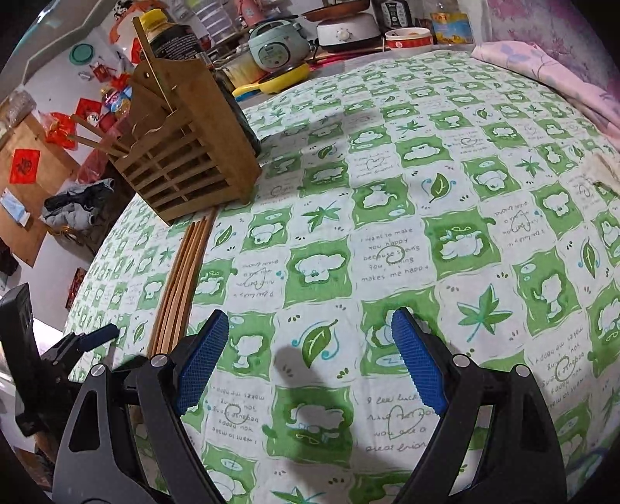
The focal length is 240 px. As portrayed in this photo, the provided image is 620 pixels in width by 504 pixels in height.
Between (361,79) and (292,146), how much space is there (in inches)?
9.29

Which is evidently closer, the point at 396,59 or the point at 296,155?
the point at 296,155

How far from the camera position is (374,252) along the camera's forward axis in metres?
0.143

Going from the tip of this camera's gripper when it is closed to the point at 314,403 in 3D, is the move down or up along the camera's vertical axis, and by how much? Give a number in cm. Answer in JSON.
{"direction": "down", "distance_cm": 4.3}

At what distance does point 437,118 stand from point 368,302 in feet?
0.688

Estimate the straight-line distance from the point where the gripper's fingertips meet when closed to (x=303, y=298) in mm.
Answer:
17

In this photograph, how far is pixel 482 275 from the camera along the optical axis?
0.350 feet

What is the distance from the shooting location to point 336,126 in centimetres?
26.1

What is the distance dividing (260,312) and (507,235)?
0.544ft

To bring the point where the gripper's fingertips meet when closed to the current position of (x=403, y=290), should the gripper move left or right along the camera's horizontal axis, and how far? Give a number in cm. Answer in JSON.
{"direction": "right", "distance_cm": 4.9}

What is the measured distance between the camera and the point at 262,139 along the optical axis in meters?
0.325

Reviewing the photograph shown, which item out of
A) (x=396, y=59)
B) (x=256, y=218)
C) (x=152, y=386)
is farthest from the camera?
(x=396, y=59)

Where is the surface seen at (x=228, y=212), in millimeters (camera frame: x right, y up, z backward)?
(-86, 38, -238)

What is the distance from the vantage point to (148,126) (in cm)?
18.3

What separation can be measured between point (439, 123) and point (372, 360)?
22.8 cm

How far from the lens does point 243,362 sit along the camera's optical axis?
0.432 ft

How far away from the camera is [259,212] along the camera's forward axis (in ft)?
0.705

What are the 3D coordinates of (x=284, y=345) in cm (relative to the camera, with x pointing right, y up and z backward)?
(-1.5, -5.6, -13.0)

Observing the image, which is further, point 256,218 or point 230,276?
point 256,218

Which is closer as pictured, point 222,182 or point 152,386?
point 152,386

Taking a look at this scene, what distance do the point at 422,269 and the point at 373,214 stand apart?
5.5 cm

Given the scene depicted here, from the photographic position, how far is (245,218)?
21.9 cm

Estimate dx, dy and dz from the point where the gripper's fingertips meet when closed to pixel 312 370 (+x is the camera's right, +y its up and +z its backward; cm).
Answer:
(0.0, -2.9, 1.4)

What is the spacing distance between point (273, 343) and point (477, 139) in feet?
0.778

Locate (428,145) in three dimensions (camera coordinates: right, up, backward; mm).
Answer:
(106, 92, -181)

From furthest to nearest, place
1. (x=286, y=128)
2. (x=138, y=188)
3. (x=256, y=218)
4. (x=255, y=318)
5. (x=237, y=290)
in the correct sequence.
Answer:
1. (x=286, y=128)
2. (x=138, y=188)
3. (x=256, y=218)
4. (x=237, y=290)
5. (x=255, y=318)

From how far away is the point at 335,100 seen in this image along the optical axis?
0.317 meters
